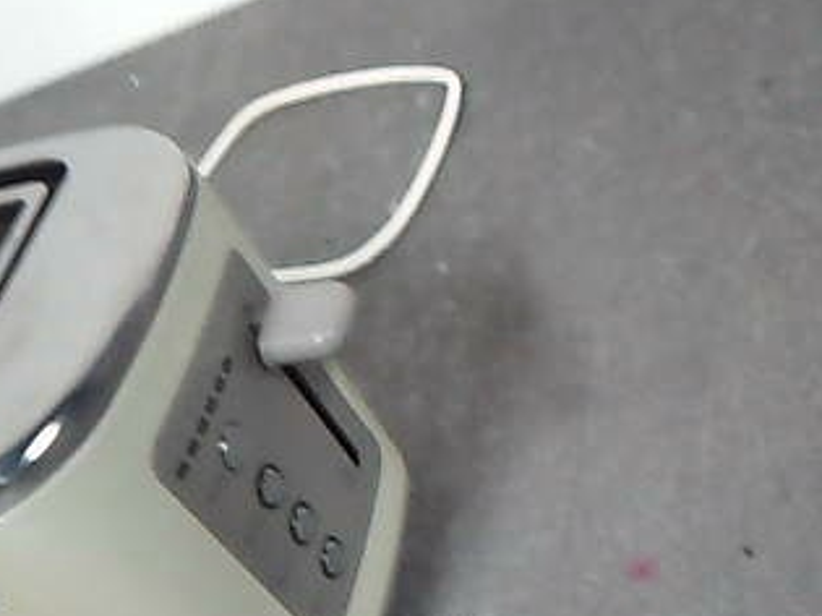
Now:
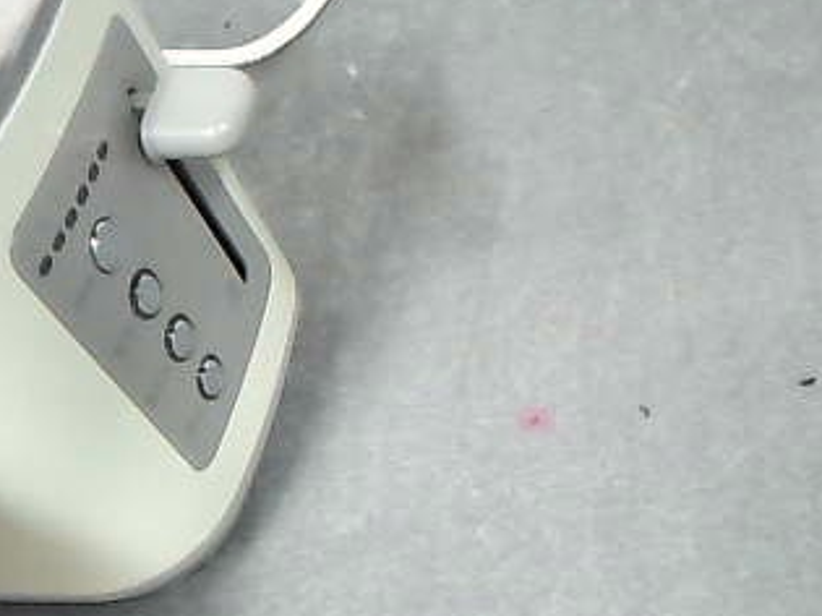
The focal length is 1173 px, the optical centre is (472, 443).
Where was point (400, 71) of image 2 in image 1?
[486, 263]
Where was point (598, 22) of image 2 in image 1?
[664, 198]
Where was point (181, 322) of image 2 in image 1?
[302, 508]
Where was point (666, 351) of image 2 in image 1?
[762, 493]
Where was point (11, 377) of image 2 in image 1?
[155, 572]
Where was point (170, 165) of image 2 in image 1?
[286, 371]
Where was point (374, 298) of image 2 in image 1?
[479, 471]
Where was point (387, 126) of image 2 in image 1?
[478, 313]
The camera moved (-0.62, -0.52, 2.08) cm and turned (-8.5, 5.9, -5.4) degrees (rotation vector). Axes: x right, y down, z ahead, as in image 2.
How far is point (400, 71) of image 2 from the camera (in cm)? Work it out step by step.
Same point in image 1: (486, 263)
Lens distortion: small
With the camera's turn undone = (486, 263) rotated by (8.5, -5.9, 5.4) degrees = (389, 75)
Parallax in x = 389 - 400 = -11 px
Pixels from centre = 389 - 472 = -83 px
Depth = (focal length × move right - pixels from centre × move ahead) / parallax = (1173 × (-0.62) - (-83) × 2.08) / (-11) = (-727.26 - (-172.64)) / (-11) = -554.62 / (-11) = 50.4 cm
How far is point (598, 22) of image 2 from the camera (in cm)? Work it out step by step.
Same point in image 1: (664, 198)
Lens distortion: small
With the camera's turn undone = (664, 198) rotated by (8.5, -5.9, 5.4) degrees = (578, 28)
Parallax in x = 578 - 598 = -20 px
Pixels from centre = 578 - 472 = 106 px
Depth = (focal length × move right - pixels from centre × move ahead) / parallax = (1173 × (-0.62) - 106 × 2.08) / (-20) = (-727.26 - 220.48) / (-20) = -947.74 / (-20) = 47.4 cm
